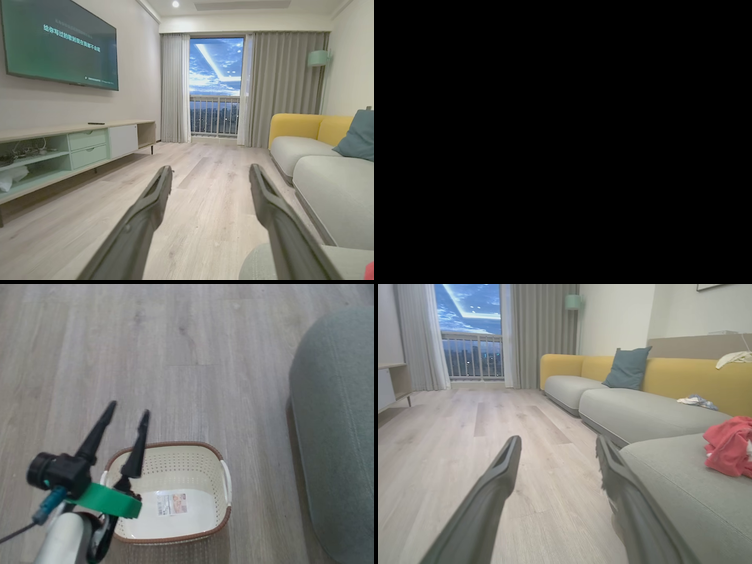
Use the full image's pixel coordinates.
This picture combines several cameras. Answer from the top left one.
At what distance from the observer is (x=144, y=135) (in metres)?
2.694

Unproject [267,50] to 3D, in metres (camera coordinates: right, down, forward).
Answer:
(1.488, -1.658, 3.435)

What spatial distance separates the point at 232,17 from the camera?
137.11 inches

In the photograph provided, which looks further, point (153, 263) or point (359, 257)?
point (153, 263)

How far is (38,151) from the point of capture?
1.410 metres

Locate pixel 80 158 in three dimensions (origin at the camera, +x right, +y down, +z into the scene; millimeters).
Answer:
(-831, 150, 1621)

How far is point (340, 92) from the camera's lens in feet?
8.566

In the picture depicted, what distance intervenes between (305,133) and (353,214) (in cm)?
209.2

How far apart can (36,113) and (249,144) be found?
310.9 cm

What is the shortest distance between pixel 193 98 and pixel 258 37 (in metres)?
1.685

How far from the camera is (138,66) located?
302.6 centimetres

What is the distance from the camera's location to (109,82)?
2248mm

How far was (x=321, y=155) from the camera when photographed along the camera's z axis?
1.470 metres

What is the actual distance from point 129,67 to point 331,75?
3203 mm

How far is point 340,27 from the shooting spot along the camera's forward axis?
2.784m

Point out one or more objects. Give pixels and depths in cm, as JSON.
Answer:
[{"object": "low TV cabinet", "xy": [58, 151], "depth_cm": 149.9}]

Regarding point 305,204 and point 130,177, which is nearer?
point 305,204

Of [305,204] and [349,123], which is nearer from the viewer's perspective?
[305,204]
